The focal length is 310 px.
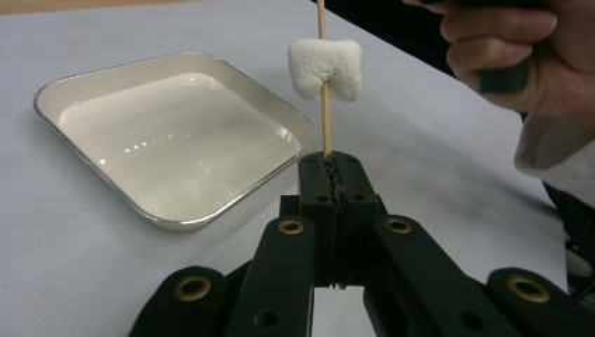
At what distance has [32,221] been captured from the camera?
15.6 centimetres

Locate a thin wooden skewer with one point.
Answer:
[326, 120]

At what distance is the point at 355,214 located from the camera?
78 millimetres

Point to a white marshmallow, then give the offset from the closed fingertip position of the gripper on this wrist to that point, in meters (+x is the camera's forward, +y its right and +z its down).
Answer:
[326,68], offset (0.009, 0.002, -0.048)

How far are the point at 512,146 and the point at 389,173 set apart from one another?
215 mm

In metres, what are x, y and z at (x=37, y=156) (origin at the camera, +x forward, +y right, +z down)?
(0.182, -0.157, -0.007)

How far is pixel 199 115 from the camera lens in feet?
0.812

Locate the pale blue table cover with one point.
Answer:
[62,268]

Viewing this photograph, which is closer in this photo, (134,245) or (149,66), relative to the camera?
(134,245)

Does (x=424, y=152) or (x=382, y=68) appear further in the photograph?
(x=382, y=68)

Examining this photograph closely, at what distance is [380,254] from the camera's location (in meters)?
0.068

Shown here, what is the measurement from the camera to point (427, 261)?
2.40 inches

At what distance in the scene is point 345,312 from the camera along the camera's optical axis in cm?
17.0

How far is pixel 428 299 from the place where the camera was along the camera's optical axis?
0.051 meters

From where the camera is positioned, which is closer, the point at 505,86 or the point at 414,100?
the point at 505,86

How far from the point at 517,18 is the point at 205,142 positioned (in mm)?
205

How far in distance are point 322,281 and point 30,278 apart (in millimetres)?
143

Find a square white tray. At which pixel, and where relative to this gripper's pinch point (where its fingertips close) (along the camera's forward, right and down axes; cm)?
(90,164), offset (5.4, -12.4, -1.0)

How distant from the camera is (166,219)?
16.0 centimetres

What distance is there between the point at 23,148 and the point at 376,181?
0.244 meters

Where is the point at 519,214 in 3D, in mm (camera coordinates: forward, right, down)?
(280, 206, 42)
